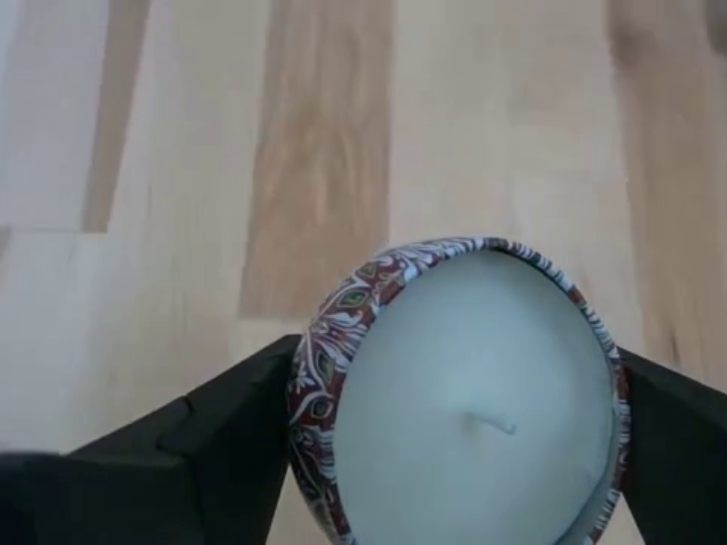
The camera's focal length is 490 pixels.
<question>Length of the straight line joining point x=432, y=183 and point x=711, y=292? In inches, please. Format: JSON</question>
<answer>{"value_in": 4.2}</answer>
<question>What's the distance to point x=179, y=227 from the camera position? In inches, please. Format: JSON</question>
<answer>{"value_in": 6.5}</answer>
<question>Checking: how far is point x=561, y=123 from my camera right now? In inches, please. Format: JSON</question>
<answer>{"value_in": 7.1}</answer>
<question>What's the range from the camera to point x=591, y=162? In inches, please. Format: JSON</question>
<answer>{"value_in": 6.9}</answer>
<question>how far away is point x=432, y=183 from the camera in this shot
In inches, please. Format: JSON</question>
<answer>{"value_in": 6.7}</answer>
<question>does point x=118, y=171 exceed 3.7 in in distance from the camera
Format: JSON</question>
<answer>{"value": true}</answer>
